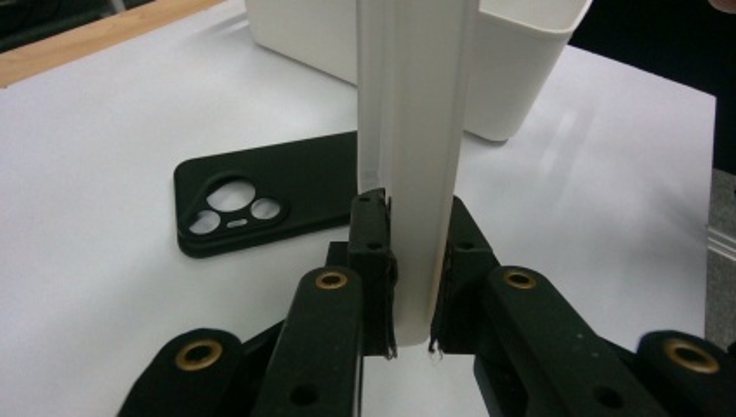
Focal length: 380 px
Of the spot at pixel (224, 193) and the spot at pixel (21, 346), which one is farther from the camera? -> The spot at pixel (224, 193)
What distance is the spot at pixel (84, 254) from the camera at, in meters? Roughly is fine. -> 0.21 meters
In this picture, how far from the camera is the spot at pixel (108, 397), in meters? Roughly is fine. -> 0.17 meters
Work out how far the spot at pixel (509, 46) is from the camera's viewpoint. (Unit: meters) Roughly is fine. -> 0.24 meters
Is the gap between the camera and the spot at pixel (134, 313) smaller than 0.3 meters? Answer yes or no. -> Yes
